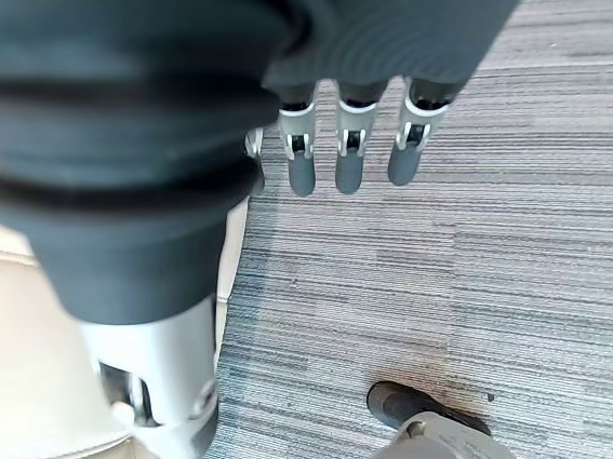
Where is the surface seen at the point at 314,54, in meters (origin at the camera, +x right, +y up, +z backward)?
(0.001, 0.031, -0.064)

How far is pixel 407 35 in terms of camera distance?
0.063 meters

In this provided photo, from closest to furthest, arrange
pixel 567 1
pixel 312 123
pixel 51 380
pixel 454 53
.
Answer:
pixel 454 53 < pixel 312 123 < pixel 51 380 < pixel 567 1

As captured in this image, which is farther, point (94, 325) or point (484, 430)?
point (484, 430)

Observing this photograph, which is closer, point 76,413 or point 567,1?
point 76,413

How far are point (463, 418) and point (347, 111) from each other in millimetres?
540

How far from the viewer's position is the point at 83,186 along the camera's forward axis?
46 mm

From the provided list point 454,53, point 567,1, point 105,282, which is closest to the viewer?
point 105,282

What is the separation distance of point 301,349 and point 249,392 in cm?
12.6

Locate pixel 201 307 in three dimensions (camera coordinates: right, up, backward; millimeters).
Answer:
(-21, -16, -66)

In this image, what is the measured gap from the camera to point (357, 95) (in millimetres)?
122

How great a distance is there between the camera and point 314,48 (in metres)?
0.062

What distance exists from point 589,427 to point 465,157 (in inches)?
17.77

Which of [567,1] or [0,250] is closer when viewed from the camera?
[0,250]

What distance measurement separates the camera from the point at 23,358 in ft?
0.937

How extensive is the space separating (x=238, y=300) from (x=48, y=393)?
377mm

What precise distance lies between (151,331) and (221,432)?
2.124 ft

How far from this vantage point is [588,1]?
0.662 metres

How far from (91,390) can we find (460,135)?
671 millimetres

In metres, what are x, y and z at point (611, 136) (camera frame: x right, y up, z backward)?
(0.489, 0.148, -0.590)

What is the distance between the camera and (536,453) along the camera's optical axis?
0.488 meters

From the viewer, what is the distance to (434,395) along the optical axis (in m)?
0.535

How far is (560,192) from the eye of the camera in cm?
58.3
